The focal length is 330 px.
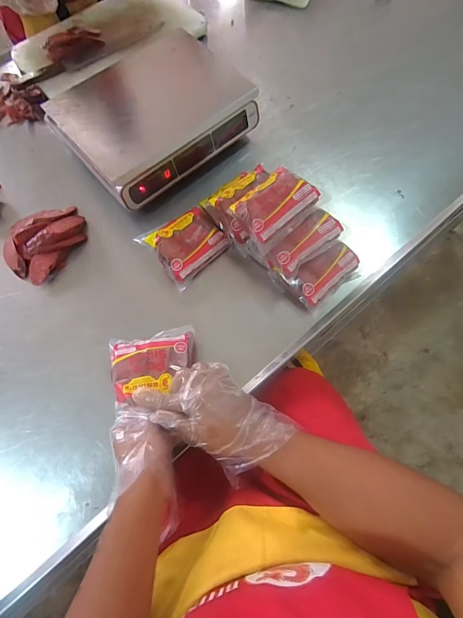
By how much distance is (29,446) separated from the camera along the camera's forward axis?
536mm

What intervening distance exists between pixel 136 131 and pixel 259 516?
83.9 centimetres

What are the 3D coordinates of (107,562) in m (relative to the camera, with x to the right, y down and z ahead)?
(-0.130, 0.265, 0.349)

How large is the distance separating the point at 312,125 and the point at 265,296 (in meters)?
0.434

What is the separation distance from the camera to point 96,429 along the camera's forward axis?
54.4cm

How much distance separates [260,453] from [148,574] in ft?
0.593

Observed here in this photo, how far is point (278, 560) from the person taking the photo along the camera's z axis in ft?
1.213

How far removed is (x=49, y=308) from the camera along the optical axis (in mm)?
626

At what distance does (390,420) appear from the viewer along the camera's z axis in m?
1.285

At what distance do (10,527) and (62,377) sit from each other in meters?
0.225

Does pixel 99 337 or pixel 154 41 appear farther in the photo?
pixel 154 41

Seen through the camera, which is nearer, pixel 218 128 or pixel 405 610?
pixel 405 610

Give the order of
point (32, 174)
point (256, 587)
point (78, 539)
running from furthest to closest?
point (32, 174)
point (78, 539)
point (256, 587)

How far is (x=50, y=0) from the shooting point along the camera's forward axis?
0.606 m

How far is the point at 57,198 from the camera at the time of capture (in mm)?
735

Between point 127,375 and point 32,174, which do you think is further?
point 32,174

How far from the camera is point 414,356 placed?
1364 millimetres

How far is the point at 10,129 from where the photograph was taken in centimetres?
79.3

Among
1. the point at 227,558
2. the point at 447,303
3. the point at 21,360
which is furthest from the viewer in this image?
the point at 447,303

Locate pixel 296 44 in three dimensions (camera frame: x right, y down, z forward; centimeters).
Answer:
(16.6, -67.2, 85.1)

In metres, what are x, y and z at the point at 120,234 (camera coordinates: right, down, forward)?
(-0.222, -0.149, 0.670)

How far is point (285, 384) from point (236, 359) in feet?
0.315

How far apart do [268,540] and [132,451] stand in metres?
0.196
